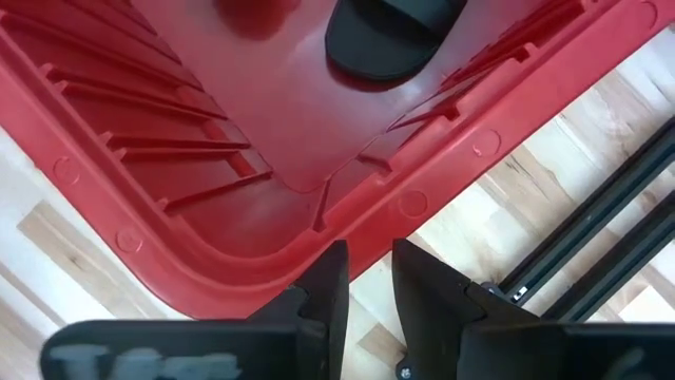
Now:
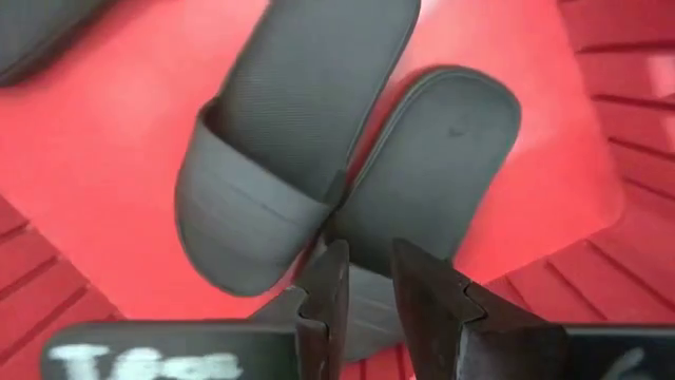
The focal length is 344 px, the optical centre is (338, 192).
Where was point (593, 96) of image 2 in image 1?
out of view
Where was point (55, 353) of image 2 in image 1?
on the gripper
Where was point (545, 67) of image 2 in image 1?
out of view
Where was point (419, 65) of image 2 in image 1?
out of view
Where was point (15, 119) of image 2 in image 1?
out of view
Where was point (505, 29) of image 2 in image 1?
out of view
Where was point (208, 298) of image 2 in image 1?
[293, 63]
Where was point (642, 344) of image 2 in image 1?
on the gripper
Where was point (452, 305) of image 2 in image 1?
on the gripper
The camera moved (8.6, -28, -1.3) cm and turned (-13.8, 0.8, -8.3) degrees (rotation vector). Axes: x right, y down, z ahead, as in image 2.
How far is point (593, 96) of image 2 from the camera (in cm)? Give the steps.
Match in image 1: out of view, so can't triangulate
Depth ≈ 21.4 cm
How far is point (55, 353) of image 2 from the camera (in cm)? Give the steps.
Match in image 1: it moves with the camera, so can't triangulate
Depth ≈ 3.6 cm
